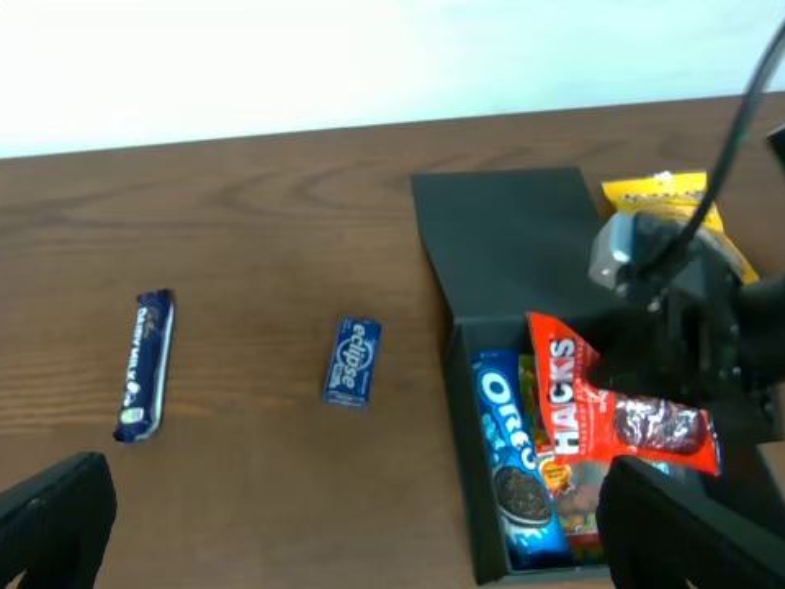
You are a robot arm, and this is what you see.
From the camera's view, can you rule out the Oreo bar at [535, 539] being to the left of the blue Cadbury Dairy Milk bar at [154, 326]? yes
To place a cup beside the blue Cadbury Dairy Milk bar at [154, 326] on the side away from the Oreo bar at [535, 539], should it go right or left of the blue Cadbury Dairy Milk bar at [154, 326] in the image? left
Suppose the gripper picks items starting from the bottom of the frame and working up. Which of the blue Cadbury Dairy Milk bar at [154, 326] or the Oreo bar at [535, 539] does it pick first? the Oreo bar
